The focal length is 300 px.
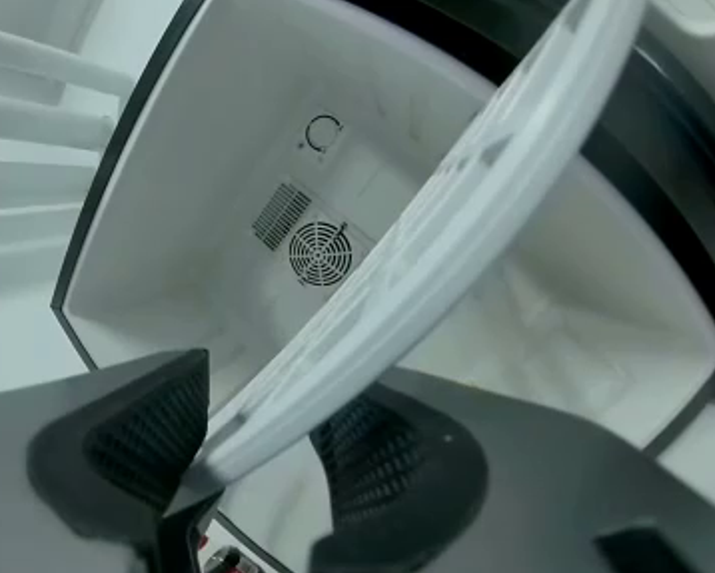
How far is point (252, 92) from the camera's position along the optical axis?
0.233m

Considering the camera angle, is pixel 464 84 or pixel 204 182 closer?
pixel 464 84

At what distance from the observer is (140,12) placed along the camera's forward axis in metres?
0.581

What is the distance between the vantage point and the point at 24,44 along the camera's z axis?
0.289m

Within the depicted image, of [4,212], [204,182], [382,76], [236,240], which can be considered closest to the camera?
[382,76]

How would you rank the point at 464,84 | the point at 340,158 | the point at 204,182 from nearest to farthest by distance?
the point at 464,84 → the point at 204,182 → the point at 340,158

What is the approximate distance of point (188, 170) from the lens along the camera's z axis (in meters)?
0.240

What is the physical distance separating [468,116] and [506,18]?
0.244 feet

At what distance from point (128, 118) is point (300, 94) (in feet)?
0.691

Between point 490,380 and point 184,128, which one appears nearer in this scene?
point 184,128

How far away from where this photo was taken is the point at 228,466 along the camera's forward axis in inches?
3.33

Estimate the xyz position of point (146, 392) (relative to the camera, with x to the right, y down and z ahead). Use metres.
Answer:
(-0.054, 0.032, 0.069)

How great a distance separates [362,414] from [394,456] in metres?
0.016

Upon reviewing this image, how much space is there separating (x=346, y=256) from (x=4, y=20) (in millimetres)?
1939

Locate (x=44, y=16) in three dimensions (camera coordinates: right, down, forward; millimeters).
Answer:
(-1540, -1351, 569)

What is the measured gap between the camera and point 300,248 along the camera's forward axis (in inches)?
14.76

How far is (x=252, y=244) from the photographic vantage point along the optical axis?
15.31 inches

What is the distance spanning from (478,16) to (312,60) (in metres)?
0.183

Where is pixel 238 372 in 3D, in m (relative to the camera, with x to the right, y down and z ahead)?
(-0.146, 0.117, 0.374)

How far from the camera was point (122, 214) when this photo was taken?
0.680 feet

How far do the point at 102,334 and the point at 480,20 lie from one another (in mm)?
398

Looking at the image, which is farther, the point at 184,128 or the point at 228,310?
the point at 228,310

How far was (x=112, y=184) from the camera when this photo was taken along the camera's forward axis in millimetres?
176
